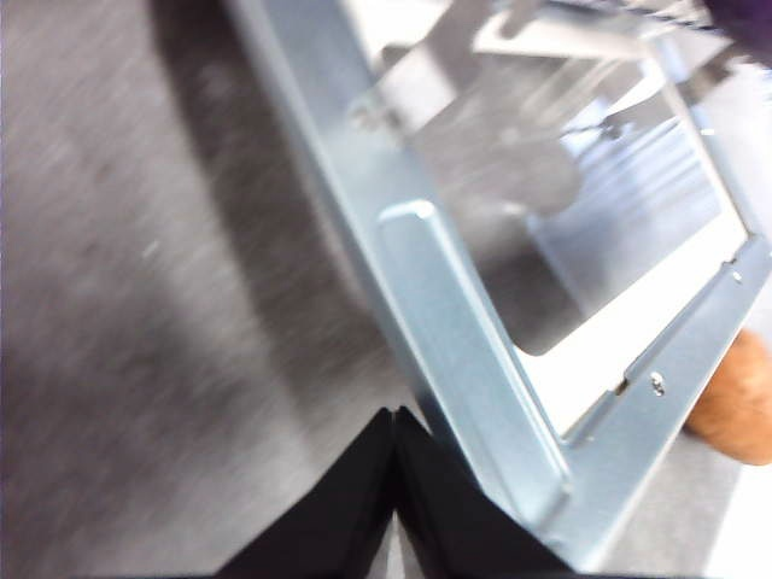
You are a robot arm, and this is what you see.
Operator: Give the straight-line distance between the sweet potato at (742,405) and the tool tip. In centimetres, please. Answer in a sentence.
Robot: The gap from the gripper tips to the sweet potato at (742,405) is around 24.1 centimetres.
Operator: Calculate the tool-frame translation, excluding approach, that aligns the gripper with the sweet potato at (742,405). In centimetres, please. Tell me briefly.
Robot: Move the gripper 17.8 centimetres right and 8.4 centimetres down.
